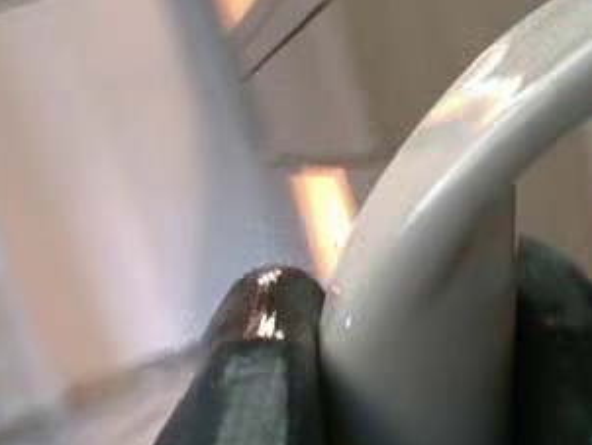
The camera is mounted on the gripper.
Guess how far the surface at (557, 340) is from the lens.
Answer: 6.8 cm.
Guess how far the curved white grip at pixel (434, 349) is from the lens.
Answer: 6.9 cm.
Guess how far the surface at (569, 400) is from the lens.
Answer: 6.2 cm.
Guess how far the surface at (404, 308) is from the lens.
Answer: 6.8 cm.
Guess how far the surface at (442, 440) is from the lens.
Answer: 7.1 cm.
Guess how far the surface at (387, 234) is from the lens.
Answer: 6.8 cm.
